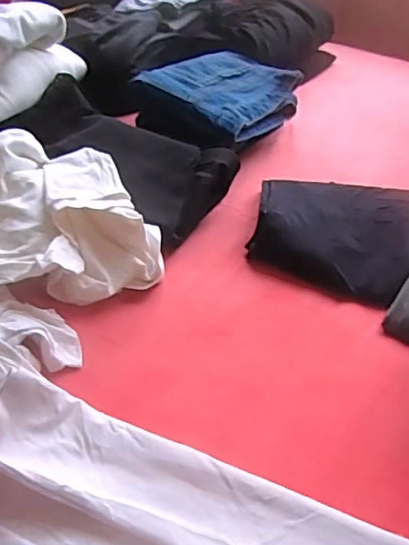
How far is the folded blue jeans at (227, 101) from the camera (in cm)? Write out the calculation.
Edge pixels: (131, 82), (296, 112)
Real span ≈ 29.2 cm
Apparent span = sqrt((296 - 131)^2 + (112 - 82)^2) = 168 px
Focal length ≈ 550 px
Depth = focal length * real span / apparent span = 550 * 29.2 / 168 = 95.6 cm
